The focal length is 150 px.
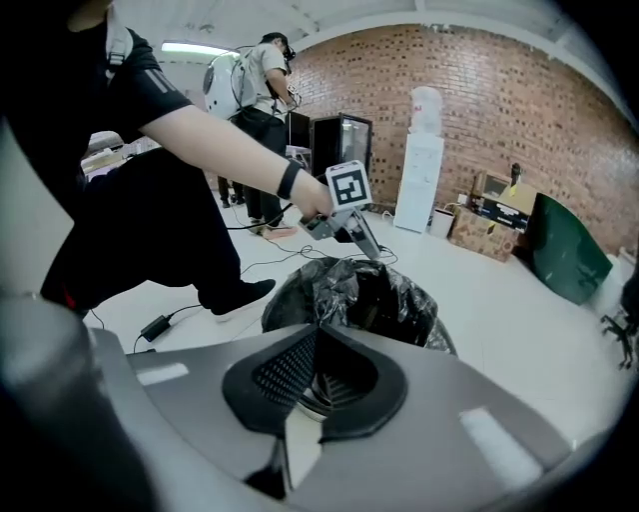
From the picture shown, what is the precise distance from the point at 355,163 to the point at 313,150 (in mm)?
1676

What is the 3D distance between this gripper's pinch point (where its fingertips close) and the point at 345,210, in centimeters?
19.9

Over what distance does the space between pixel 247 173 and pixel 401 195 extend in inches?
53.33

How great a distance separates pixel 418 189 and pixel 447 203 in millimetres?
539

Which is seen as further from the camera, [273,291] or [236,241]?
[236,241]

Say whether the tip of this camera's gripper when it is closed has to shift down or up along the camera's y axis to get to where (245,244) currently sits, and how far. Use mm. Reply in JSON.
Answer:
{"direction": "up", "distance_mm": 104}

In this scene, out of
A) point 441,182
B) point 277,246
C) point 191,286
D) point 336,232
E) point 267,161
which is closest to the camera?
point 267,161

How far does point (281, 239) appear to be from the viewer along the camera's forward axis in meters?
1.095

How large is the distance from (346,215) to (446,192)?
172.3 centimetres

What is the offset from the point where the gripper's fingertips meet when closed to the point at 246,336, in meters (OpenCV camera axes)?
(-0.240, 0.234, 0.336)

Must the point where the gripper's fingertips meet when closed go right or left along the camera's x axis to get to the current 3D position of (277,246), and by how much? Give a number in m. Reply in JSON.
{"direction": "left", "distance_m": 0.280}

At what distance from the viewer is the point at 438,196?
131.7 cm

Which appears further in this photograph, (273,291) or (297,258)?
(297,258)

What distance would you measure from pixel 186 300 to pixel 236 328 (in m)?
0.342

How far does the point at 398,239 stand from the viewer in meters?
1.126

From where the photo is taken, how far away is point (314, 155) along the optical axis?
1578 millimetres

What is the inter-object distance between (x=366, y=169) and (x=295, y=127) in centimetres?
103.4

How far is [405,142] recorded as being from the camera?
1271 mm

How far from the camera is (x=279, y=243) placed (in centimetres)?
103.4

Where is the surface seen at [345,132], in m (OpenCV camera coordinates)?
(0.269, -1.199, 1.278)

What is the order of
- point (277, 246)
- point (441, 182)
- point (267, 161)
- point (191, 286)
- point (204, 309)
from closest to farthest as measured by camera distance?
point (267, 161) < point (204, 309) < point (191, 286) < point (277, 246) < point (441, 182)

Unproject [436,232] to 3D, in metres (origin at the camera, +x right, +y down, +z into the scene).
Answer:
(1.084, -0.176, 1.181)

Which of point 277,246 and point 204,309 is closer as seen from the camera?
point 204,309

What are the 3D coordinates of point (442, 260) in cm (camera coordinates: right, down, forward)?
(84.3, 6.1, 86.2)

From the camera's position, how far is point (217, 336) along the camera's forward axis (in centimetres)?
42.9

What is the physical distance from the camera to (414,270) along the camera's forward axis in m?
0.775

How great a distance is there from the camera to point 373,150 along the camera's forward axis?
4.905 feet
